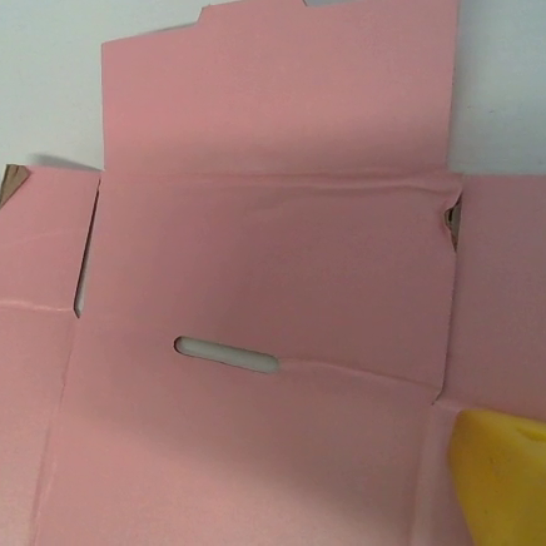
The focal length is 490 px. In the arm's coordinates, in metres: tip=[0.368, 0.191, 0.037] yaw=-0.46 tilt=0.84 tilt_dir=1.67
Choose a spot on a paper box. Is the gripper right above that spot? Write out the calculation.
Paper box: pixel (271, 200)
Going straight down, the gripper lands at: (268, 418)
Gap right in the picture ≈ 0.003 m
Gap up in the picture ≈ 0.052 m
Picture right, in the arm's axes = (cos(yaw), sin(yaw)) = (cos(-0.46), sin(-0.46)) = (0.896, -0.444)
Picture up, in the arm's axes = (-sin(yaw), cos(yaw)) = (0.444, 0.896)
Move = gap right · picture right + gap up · picture up = 0.003 · (0.896, -0.444) + 0.052 · (0.444, 0.896) = (0.026, 0.045) m
New position = tip + move = (0.368, 0.191) + (0.026, 0.045) = (0.394, 0.236) m
Length of the move = √(0.026² + 0.045²) = 0.052 m
Lined up (within 0.02 m)? 0.052 ≥ 0.02, so no
